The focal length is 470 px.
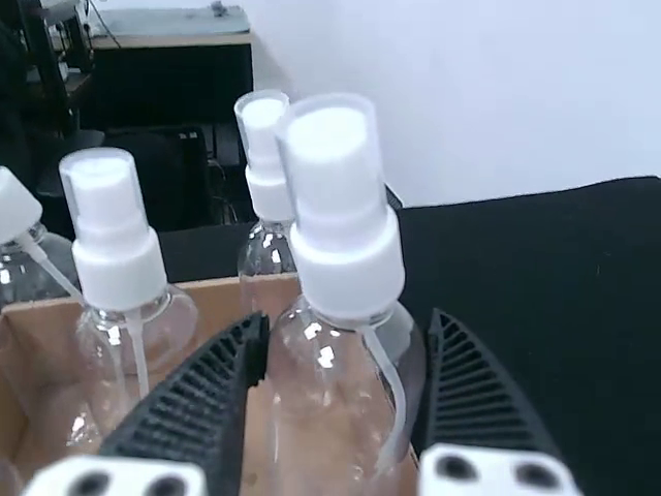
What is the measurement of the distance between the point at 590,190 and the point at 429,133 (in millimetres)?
599

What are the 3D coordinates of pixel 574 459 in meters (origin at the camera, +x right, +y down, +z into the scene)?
(0.118, 0.101, 0.221)

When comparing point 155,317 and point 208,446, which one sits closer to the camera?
point 208,446

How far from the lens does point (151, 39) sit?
52.75 inches

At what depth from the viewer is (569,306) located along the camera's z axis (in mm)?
310

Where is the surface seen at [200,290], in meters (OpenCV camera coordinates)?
(-0.065, 0.025, 0.248)

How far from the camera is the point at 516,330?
289mm

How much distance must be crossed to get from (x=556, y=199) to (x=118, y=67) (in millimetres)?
1299

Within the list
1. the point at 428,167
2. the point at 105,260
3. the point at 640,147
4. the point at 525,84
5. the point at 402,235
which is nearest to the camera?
the point at 105,260

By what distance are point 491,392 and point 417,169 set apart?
1.034 metres

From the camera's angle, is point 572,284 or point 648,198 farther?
point 648,198

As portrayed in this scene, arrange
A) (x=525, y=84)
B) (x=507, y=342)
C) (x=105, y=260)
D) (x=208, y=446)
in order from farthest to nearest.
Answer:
(x=525, y=84)
(x=507, y=342)
(x=105, y=260)
(x=208, y=446)

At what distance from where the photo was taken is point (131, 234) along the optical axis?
130 millimetres

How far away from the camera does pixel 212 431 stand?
0.283ft

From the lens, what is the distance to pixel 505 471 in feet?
0.241

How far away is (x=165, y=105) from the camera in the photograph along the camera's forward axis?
1467 millimetres

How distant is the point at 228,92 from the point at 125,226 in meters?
1.523

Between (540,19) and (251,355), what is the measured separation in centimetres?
70.0

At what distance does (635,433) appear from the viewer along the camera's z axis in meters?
0.234

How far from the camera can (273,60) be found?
1.571m

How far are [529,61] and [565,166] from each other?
0.165m

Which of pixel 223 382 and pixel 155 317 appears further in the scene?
pixel 155 317

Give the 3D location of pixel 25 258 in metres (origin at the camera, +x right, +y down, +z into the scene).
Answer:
(-0.122, 0.006, 0.192)
